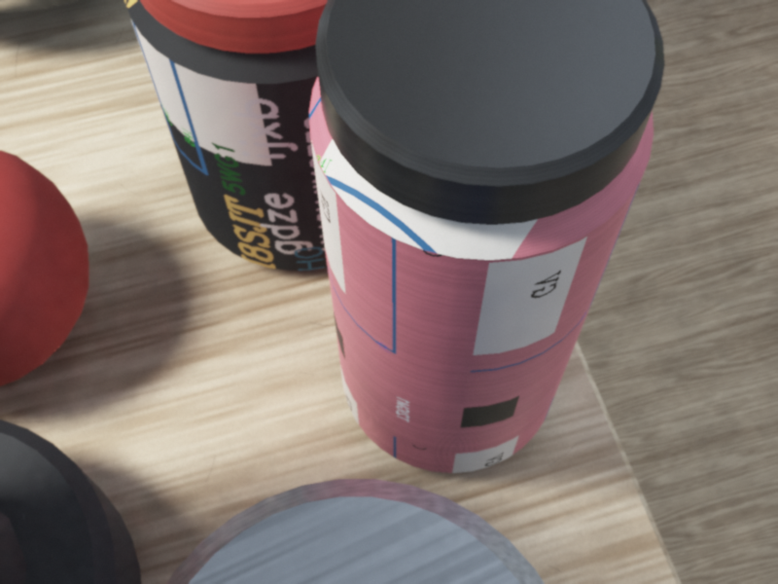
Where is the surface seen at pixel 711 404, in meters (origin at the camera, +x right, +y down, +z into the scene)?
(0.375, 0.131, 1.089)

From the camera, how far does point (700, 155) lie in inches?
49.50

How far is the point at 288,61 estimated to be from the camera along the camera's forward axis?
0.215 m

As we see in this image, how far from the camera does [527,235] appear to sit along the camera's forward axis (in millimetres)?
157

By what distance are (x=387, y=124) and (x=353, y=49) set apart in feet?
0.054

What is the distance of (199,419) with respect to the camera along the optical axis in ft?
0.908

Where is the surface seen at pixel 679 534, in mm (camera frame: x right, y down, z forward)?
(316, 264, 1019)

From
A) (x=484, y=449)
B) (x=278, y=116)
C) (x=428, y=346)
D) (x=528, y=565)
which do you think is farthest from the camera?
(x=484, y=449)

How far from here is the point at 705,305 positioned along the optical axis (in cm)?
115.1

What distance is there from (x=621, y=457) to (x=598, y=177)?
0.464 feet

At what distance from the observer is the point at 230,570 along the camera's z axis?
0.137 m

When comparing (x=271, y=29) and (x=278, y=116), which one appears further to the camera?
(x=278, y=116)

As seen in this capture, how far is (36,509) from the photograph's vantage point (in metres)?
0.229

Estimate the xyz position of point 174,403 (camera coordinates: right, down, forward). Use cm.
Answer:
(-6.4, 3.3, 27.9)

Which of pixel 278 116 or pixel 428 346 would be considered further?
pixel 278 116

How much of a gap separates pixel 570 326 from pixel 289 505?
0.272ft

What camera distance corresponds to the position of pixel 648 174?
1243 mm

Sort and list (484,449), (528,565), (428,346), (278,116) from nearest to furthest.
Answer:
(528,565), (428,346), (278,116), (484,449)

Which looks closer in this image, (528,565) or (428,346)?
(528,565)

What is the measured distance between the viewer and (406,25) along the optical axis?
0.156 meters

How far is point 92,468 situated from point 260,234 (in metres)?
0.083

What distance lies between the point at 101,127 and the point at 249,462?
5.35 inches

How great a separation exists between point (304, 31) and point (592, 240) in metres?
0.085
